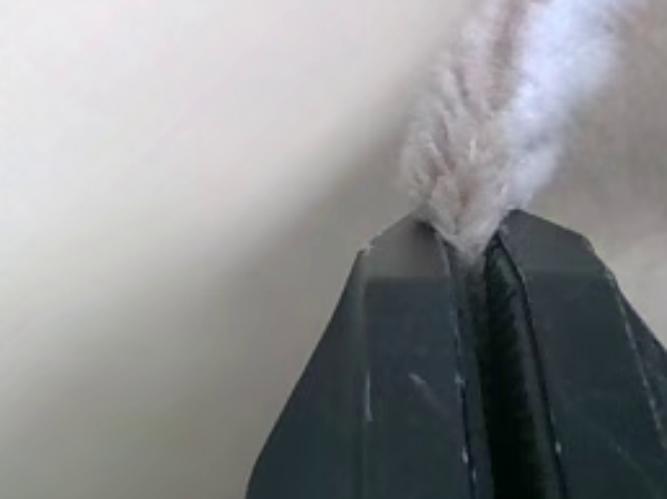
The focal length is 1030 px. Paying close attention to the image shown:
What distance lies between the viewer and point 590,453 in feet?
0.21

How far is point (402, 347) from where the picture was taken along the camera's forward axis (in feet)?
0.23

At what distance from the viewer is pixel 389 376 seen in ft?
0.23

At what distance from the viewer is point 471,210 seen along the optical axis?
0.283 ft

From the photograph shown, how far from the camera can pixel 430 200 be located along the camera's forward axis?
0.09 meters

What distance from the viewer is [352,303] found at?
77mm

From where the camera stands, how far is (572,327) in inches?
2.83

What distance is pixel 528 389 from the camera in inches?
2.73

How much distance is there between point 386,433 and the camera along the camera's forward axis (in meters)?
0.07
